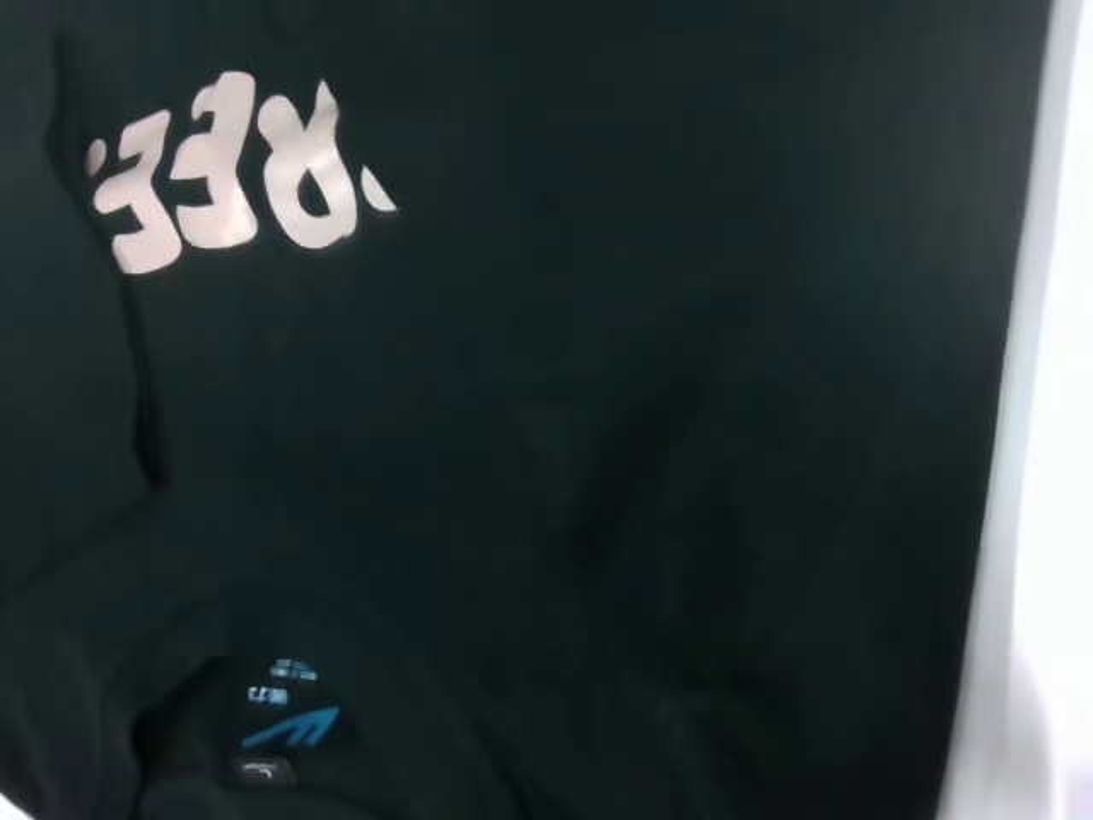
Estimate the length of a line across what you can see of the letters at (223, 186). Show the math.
True span ≈ 5.1 cm
Edge pixels: (208, 85), (232, 246)
Span in pixels = sqrt((232 - 208)^2 + (246 - 85)^2) = 163 px
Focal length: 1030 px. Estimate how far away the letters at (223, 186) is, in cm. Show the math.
Distance from the camera = focal length * true span / span in pixels = 1030 * 5.1 / 163 = 32.2 cm
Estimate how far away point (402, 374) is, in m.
0.288
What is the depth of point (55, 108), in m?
0.368
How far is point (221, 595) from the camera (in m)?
0.330
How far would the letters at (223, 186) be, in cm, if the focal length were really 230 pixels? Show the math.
Distance from the camera = focal length * true span / span in pixels = 230 * 5.1 / 163 = 7.2 cm
